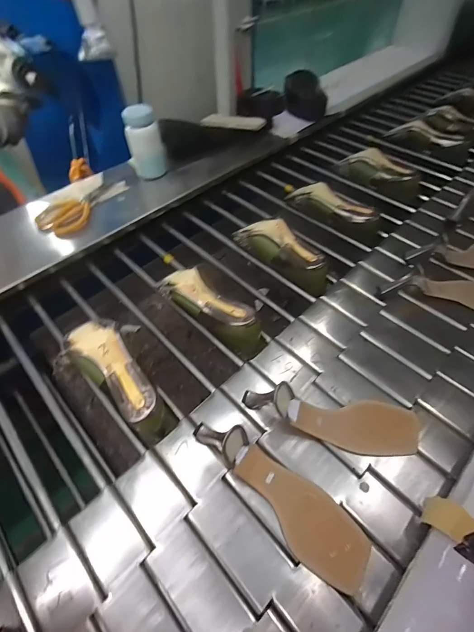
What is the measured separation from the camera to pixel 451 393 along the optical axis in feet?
1.591

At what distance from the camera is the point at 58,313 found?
61.0 centimetres

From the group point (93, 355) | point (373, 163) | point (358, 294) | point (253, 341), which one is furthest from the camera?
point (373, 163)

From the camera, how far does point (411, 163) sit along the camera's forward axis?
870 mm

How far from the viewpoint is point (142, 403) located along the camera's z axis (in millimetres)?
434

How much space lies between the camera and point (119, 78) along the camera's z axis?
2.723ft

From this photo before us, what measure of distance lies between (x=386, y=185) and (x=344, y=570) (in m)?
0.764

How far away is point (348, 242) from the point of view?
2.301 feet

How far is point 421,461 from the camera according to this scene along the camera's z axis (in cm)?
42.7

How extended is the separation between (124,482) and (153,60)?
0.987 metres

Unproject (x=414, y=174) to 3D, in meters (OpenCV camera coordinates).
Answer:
(0.395, -0.316, 0.719)

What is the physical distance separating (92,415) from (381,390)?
548 mm

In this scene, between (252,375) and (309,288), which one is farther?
(309,288)

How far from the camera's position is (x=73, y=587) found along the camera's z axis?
14.11 inches

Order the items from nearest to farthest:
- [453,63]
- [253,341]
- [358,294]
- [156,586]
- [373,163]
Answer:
1. [156,586]
2. [253,341]
3. [358,294]
4. [373,163]
5. [453,63]

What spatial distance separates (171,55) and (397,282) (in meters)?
0.838

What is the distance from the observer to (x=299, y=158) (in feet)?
2.982

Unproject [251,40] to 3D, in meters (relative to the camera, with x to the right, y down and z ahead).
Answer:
(0.044, -0.862, 1.008)

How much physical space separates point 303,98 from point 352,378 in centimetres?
93.4

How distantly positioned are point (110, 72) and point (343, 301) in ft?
2.670

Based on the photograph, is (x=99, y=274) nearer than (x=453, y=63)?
Yes

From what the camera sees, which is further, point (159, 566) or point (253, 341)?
point (253, 341)

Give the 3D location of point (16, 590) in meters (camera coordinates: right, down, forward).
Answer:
(-0.246, 0.305, 0.360)
